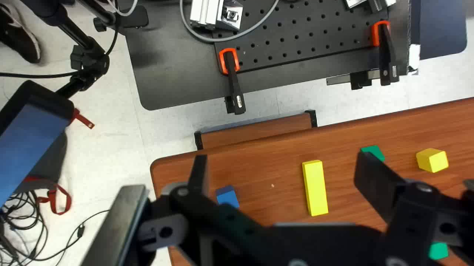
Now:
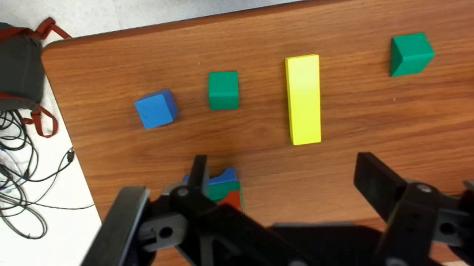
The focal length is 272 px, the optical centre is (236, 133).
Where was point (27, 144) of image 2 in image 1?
[38, 222]
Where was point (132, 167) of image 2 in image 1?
hidden
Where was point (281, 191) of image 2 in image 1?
hidden
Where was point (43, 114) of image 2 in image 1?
[58, 192]
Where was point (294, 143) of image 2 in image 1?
[312, 214]
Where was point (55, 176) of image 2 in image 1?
[63, 252]
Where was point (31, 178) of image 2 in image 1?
[37, 257]
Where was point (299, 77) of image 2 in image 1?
[311, 173]
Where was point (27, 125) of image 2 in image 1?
[41, 204]
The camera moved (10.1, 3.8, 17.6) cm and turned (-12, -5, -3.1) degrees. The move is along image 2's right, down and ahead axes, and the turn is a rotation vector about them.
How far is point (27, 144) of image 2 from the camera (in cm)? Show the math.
In image 1: (38, 222)
Lens distortion: small
Without the rotation = (38, 222) rotated by (12, 5, 3.1) degrees = (76, 150)
Shift in x = 76 - 27 = 49 px
Pixels from centre = 76 - 236 = -160 px
Depth = (focal length * move right - pixels from centre * move ahead) / shift = (272 * 10.1 - (-160) * 17.6) / 49 = (2747.2 - (-2816)) / 49 = 5563.2 / 49 = 113.5 cm
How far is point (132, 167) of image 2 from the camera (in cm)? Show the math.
In image 1: hidden, so can't triangulate
Estimated depth ≈ 31.8 cm
